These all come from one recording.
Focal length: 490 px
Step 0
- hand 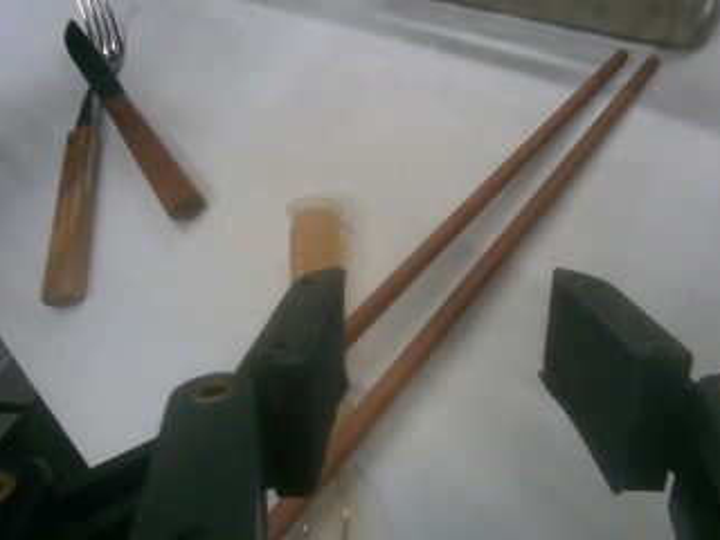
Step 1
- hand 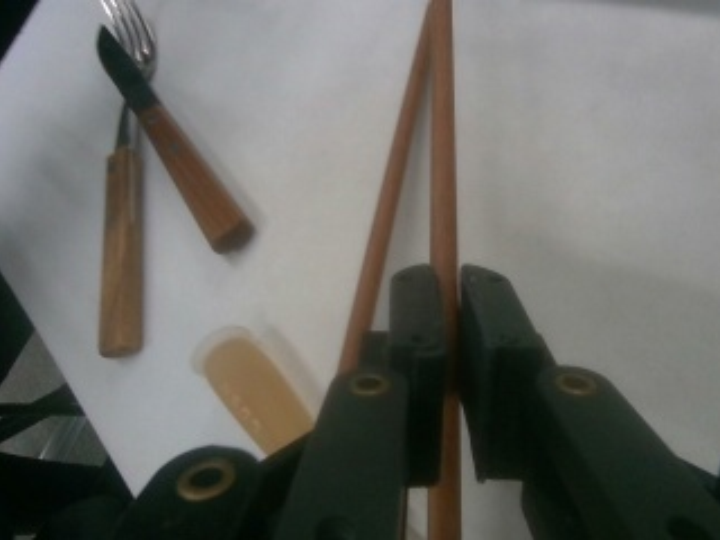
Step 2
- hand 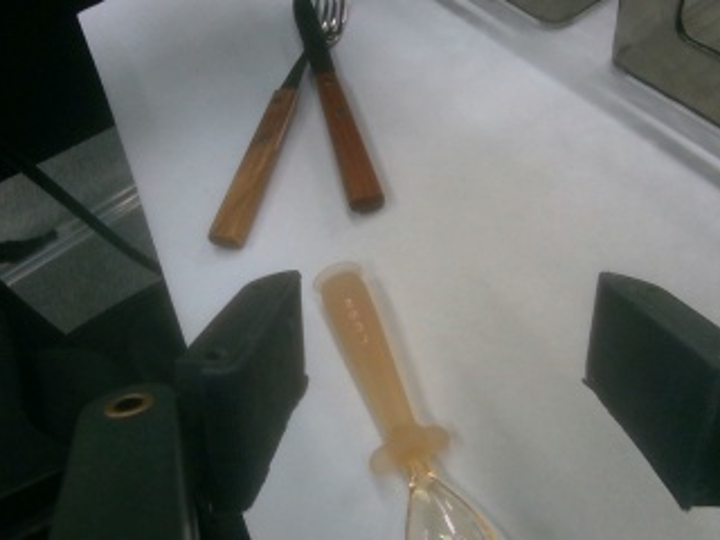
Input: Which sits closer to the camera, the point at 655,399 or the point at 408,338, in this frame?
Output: The point at 655,399.
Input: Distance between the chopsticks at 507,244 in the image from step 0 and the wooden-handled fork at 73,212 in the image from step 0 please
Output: About 202 mm.
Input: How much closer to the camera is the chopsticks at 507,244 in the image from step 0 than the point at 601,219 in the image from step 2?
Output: 31 mm.
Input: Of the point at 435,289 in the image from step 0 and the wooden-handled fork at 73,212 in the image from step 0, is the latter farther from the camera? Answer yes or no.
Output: Yes.
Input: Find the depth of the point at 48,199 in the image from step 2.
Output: About 1387 mm.
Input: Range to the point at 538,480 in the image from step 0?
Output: About 131 mm.
